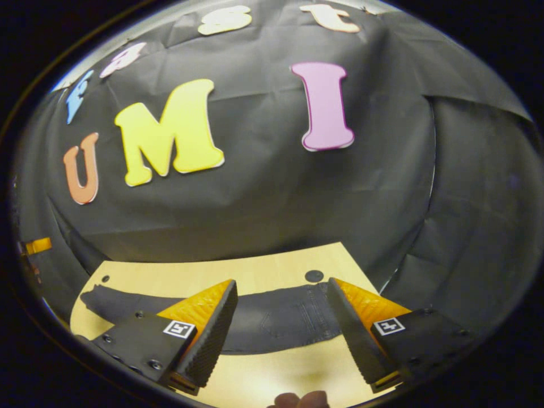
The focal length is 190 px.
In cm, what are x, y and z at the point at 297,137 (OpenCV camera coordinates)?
(6.6, -19.7, 44.3)

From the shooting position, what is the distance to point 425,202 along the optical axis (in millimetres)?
537

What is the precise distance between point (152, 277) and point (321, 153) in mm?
759

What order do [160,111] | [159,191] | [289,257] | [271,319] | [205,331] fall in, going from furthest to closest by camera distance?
1. [289,257]
2. [159,191]
3. [160,111]
4. [271,319]
5. [205,331]

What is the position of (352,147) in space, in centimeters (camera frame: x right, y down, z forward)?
(23.4, -19.0, 47.3)

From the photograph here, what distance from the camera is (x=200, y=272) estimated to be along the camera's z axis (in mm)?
551

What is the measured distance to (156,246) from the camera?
0.553 metres

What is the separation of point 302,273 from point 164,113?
0.670 m

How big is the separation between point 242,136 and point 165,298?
1.901 ft

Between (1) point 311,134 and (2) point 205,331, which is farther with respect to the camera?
(1) point 311,134

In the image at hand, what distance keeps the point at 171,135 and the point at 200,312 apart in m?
0.503

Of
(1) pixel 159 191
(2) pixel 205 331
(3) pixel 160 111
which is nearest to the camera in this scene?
(2) pixel 205 331

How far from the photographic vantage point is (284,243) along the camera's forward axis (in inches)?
23.69

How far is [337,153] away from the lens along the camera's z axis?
1.564ft

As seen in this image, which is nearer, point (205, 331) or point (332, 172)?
point (205, 331)

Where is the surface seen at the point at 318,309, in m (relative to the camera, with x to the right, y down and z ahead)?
(0.105, 0.276, 0.341)

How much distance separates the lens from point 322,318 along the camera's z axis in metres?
0.311

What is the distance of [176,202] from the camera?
1.602 feet

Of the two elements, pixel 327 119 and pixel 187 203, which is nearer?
pixel 327 119

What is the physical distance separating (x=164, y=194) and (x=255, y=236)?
1.067 ft

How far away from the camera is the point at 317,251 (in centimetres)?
58.9

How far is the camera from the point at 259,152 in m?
0.452

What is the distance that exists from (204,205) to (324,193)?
0.355 m
